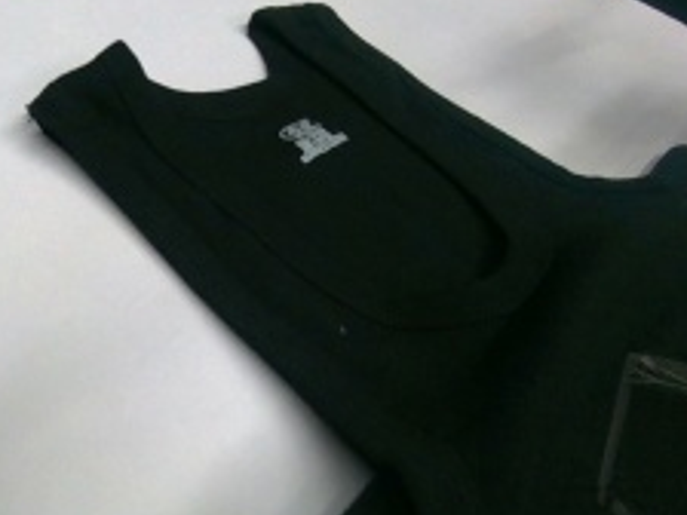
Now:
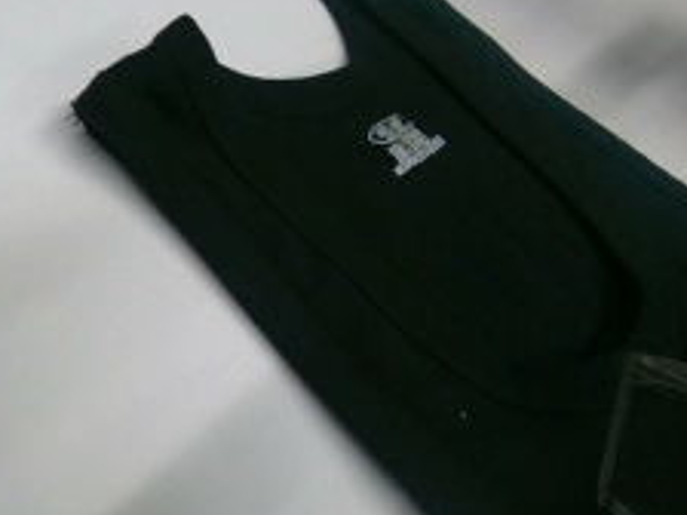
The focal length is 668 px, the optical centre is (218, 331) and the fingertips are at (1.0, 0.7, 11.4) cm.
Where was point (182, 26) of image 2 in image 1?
[117, 49]
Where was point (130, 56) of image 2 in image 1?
[73, 71]
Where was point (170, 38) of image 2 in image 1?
[107, 58]
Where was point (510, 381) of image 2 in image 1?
[387, 308]
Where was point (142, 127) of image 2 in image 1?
[82, 123]
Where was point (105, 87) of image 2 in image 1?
[54, 95]
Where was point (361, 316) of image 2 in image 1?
[260, 261]
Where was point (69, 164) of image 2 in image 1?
[26, 155]
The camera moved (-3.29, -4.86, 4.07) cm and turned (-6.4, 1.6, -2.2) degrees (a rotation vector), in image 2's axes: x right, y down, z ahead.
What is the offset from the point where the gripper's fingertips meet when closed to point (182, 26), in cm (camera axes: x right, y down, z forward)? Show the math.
Match in image 1: (117, 49)
Lens distortion: small
Corrected for the turn = (117, 49) rotated by (6.4, -1.6, 2.2) degrees = (105, -50)
Disparity in x = 105 - 182 = -77 px
Pixels from centre = 105 - 218 = -113 px
Depth = (focal length * move right - pixels from centre * move ahead) / disparity = (668 * (-3.29) - (-113) * 4.07) / (-77) = (-2197.72 - (-459.91)) / (-77) = -1737.81 / (-77) = 22.6 cm
Right of the camera = (x - centre x) * depth / focal length = (182 - 218) * 22.6 / 668 = -1.2 cm
Down from the camera = (y - centre y) * depth / focal length = (26 - 331) * 22.6 / 668 = -10.3 cm
From the fingertips = (right, down, depth) - fingertips = (-1.2, -10.3, 22.6) - (1.0, 0.7, 11.4) = (-2.2, -11.0, 11.2) cm
Would closing now pinch that exact spot? no
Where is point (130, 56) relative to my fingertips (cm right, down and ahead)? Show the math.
Match in image 1: (73, 71)
Lens distortion: small
Corrected for the turn = (73, 71) rotated by (6.4, -1.6, 2.2) degrees = (57, -27)
Disparity in y = -27 - 56 = -83 px
Pixels from centre = -27 - 331 = -358 px
Depth = (focal length * move down - pixels from centre * move ahead) / disparity = (668 * (-4.86) - (-358) * 4.07) / (-83) = (-3246.48 - (-1457.06)) / (-83) = -1789.42 / (-83) = 21.6 cm
Right of the camera = (x - centre x) * depth / focal length = (130 - 218) * 21.6 / 668 = -2.8 cm
Down from the camera = (y - centre y) * depth / focal length = (56 - 331) * 21.6 / 668 = -8.9 cm
From the fingertips = (right, down, depth) - fingertips = (-2.8, -8.9, 21.6) - (1.0, 0.7, 11.4) = (-3.8, -9.6, 10.2) cm
Would closing now pinch that exact spot? no
